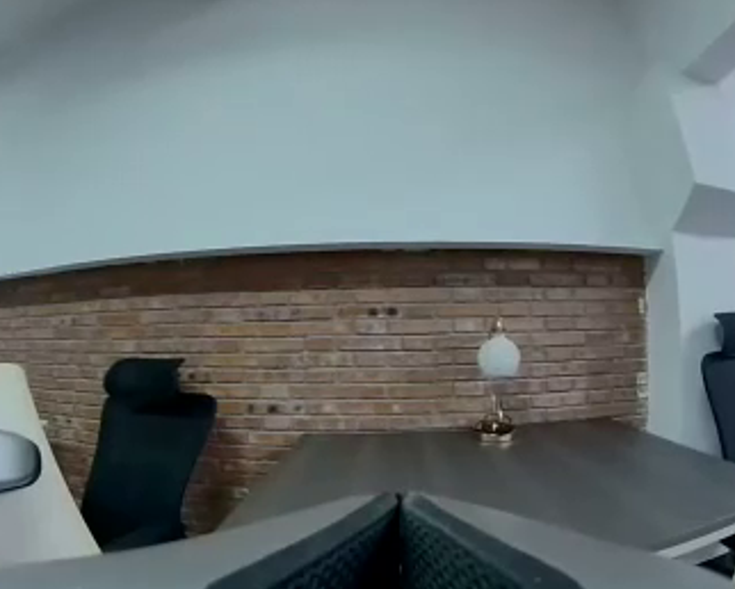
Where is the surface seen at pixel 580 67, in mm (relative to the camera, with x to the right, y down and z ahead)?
(805, -921, 1099)

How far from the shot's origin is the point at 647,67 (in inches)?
37.78

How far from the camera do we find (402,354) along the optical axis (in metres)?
1.109

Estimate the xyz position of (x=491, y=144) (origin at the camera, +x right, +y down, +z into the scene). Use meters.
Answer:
(0.401, -0.504, 1.067)

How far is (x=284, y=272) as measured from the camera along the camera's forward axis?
3.872 feet

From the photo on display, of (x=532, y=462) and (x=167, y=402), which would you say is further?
(x=167, y=402)

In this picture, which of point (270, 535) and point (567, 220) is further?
point (567, 220)

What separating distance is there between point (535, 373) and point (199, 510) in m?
1.317

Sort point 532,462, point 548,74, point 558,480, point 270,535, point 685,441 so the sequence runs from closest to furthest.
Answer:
point 270,535 → point 558,480 → point 532,462 → point 685,441 → point 548,74

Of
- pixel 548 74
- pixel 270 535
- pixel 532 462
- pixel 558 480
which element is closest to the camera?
pixel 270 535

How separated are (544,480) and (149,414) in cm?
115.9

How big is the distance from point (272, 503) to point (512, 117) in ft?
4.322

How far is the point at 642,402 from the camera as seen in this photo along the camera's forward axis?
1.014 m

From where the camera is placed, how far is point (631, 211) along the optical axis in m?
1.001

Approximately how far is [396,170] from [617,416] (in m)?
1.169

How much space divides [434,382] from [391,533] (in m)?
1.043

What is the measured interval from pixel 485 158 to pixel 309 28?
857 millimetres

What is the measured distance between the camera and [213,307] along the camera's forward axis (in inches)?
46.58

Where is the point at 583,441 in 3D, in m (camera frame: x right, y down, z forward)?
(0.605, 0.407, 0.802)

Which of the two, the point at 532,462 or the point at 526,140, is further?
the point at 526,140

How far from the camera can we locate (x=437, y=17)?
3.832 ft

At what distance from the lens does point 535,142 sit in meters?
1.060

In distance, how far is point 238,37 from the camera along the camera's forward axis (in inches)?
47.53
